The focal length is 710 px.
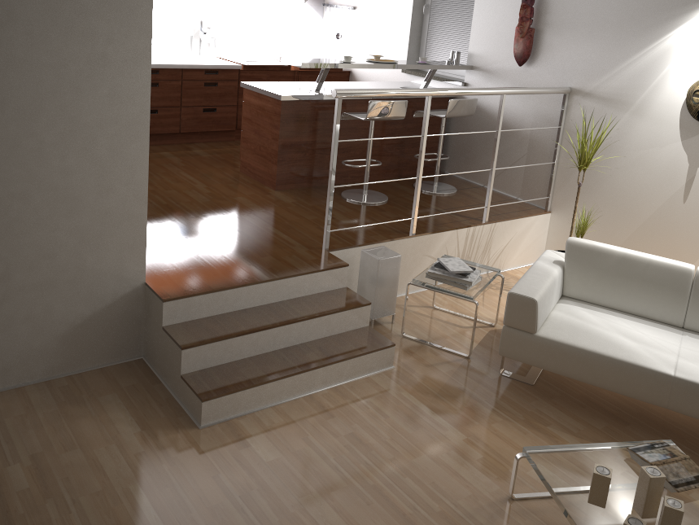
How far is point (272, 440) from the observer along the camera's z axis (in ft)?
11.6

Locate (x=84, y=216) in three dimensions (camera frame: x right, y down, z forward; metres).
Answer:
(-1.34, -0.24, 3.61)

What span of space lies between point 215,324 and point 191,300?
179 millimetres

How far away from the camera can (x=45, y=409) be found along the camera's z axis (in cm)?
359

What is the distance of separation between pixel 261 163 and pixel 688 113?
10.8ft

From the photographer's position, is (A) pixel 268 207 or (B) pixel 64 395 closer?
(B) pixel 64 395

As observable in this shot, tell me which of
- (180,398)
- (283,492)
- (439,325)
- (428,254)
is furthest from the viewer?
(428,254)

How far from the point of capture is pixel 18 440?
3.36 metres

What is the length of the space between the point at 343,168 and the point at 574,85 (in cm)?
203

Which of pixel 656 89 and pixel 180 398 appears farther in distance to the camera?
pixel 656 89

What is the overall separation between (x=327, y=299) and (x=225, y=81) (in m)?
3.54

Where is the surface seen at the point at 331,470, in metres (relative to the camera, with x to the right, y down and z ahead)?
(-0.08, 0.92, 3.37)

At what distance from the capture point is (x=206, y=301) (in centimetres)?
393

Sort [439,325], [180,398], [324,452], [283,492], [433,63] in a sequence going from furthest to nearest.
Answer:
[433,63]
[439,325]
[180,398]
[324,452]
[283,492]

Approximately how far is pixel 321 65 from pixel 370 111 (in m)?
0.54

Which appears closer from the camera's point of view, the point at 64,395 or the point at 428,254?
the point at 64,395

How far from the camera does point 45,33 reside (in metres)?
3.17

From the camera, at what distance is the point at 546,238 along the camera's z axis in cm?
606

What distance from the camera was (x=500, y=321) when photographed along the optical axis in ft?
16.3

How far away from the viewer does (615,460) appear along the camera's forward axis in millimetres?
3216

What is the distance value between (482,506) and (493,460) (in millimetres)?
341

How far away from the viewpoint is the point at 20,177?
11.0 ft

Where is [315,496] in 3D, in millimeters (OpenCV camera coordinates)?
(-146, 981, 3213)
